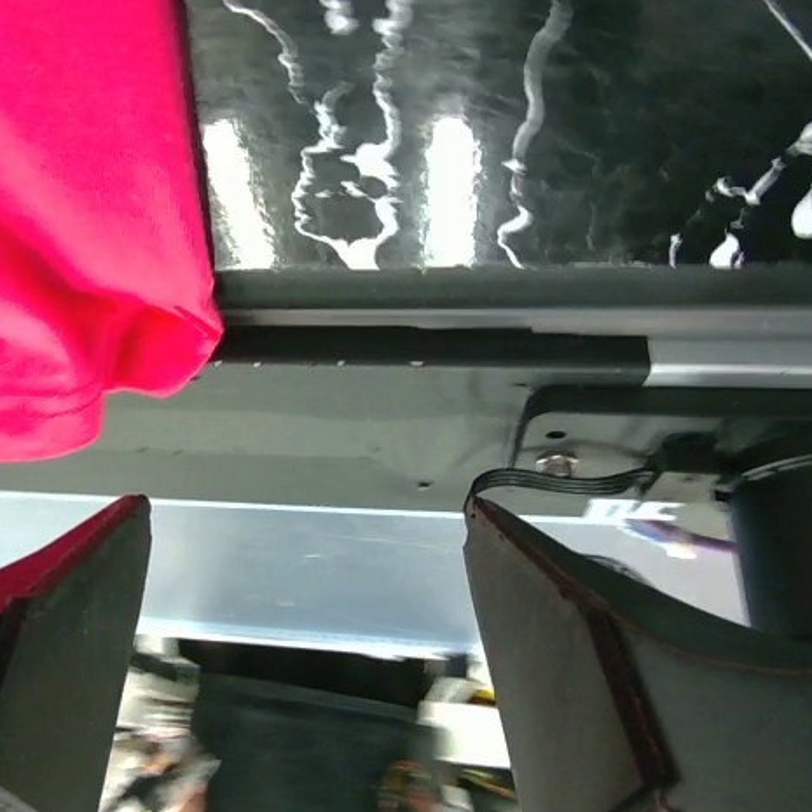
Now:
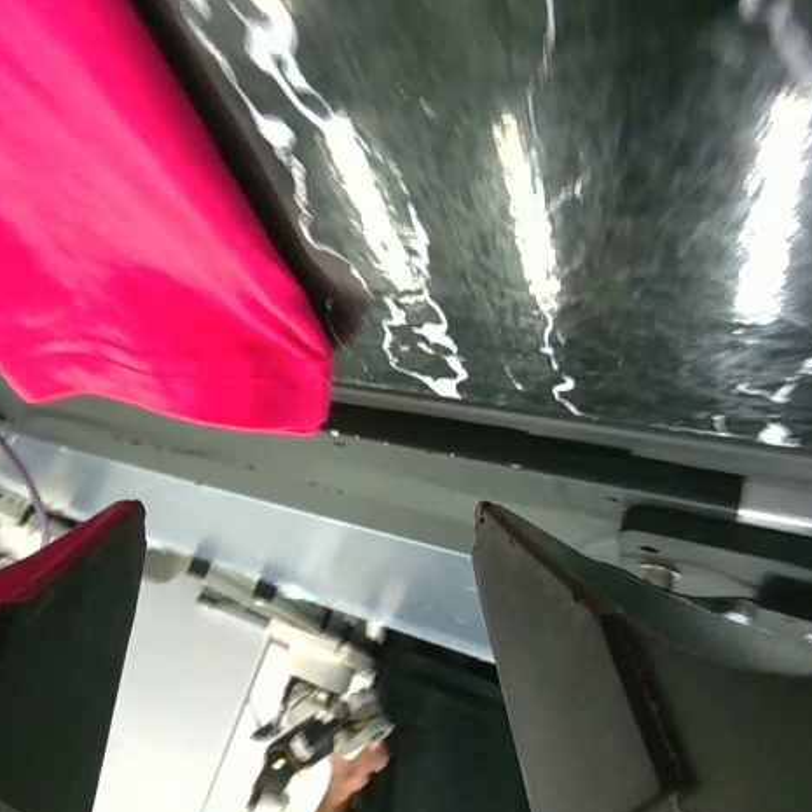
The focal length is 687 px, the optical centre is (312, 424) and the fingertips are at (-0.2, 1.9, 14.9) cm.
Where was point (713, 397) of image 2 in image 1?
[680, 207]
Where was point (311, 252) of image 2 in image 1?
[222, 28]
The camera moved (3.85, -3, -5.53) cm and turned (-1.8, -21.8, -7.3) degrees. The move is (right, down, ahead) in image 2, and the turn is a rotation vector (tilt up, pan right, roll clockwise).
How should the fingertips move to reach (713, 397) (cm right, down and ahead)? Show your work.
Same point in image 1: (680, 207)
Lens distortion: small
Corrected for the turn = (680, 207) rotated by (1.8, 21.8, 7.3) degrees = (1181, 183)
Shift in x = 1181 - 713 = 468 px
Pixels from centre = 1181 - 312 = 869 px
Depth = (focal length × move right - pixels from centre × move ahead) / shift = (687 × 3.85 - 869 × (-5.53)) / 468 = (2644.95 - (-4805.57)) / 468 = 7450.52 / 468 = 15.9 cm
Right of the camera = (x - centre x) × depth / focal length = (713 - 312) × 15.9 / 687 = 9.3 cm
Down from the camera = (y - centre y) × depth / focal length = (397 - 424) × 15.9 / 687 = -0.6 cm
From the fingertips = (right, down, depth) - fingertips = (9.3, -0.6, 15.9) - (-0.2, 1.9, 14.9) = (9.5, -2.5, 1.0) cm
Is that point where the fingertips would close? no
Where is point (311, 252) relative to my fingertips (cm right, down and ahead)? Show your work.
Same point in image 1: (222, 28)
Lens distortion: small
Corrected for the turn = (222, 28) rotated by (1.8, 21.8, 7.3) degrees = (544, -9)
Shift in y = -9 - 252 = -261 px
Pixels from centre = -9 - 424 = -433 px
Depth = (focal length × move down - pixels from centre × move ahead) / shift = (687 × (-3) - (-433) × (-5.53)) / (-261) = (-2061 - 2394.49) / (-261) = -4455.49 / (-261) = 17.1 cm
Right of the camera = (x - centre x) × depth / focal length = (311 - 312) × 17.1 / 687 = 0.0 cm
Down from the camera = (y - centre y) × depth / focal length = (252 - 424) × 17.1 / 687 = -4.3 cm
From the fingertips = (right, down, depth) - fingertips = (0.0, -4.3, 17.1) - (-0.2, 1.9, 14.9) = (0.2, -6.2, 2.2) cm
Is that point where the fingertips would close? no
